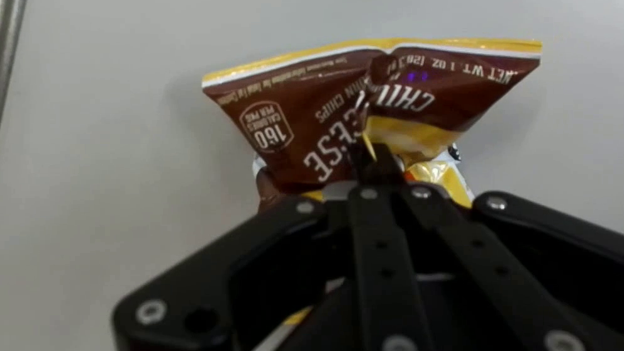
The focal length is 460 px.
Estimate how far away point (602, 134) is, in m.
0.207
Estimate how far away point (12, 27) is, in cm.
19.8
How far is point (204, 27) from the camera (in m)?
0.197
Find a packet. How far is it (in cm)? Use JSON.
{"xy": [287, 103], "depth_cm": 15.6}
